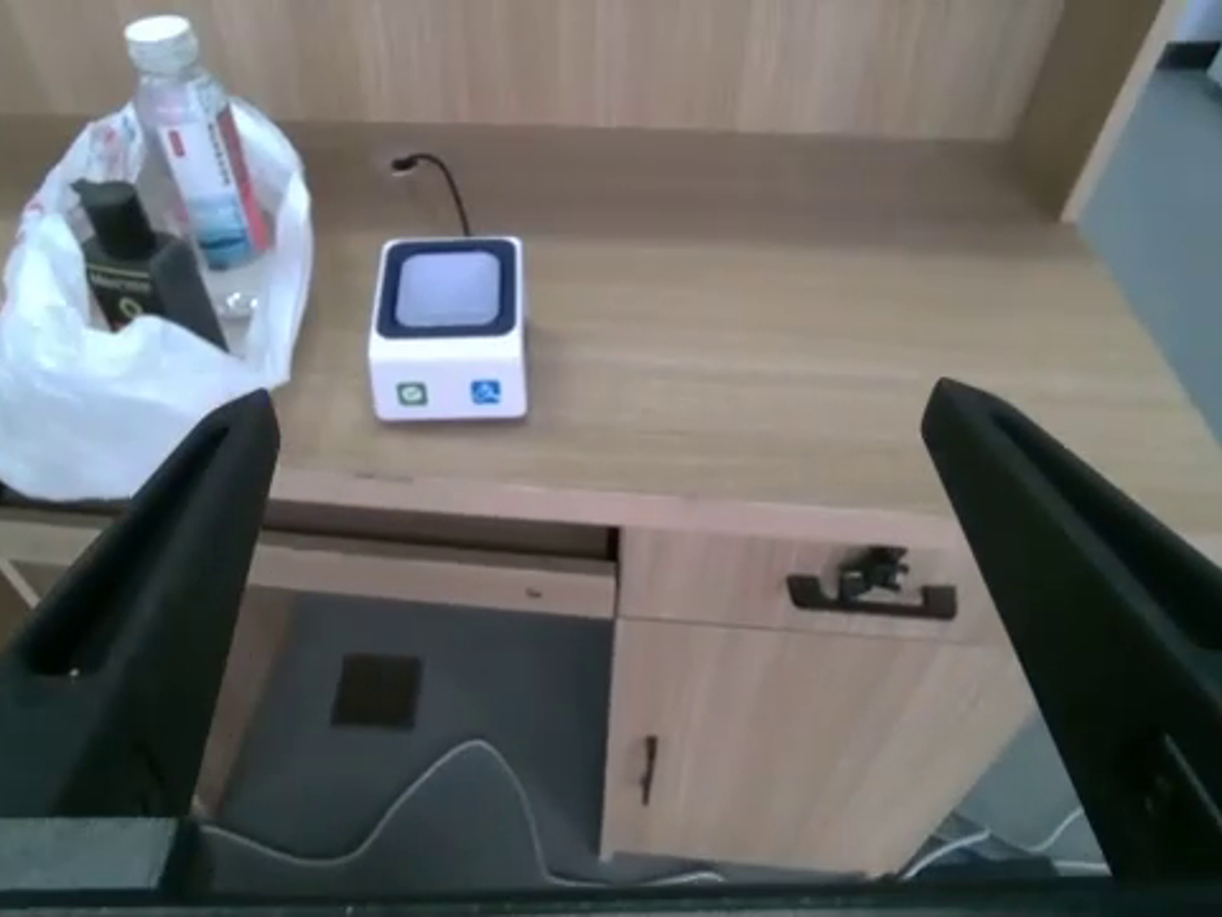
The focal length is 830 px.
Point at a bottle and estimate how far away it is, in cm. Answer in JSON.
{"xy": [141, 258], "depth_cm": 46.4}
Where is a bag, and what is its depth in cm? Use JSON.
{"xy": [80, 398], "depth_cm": 43.0}
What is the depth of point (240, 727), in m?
1.14
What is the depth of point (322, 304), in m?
0.61
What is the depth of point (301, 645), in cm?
121.6
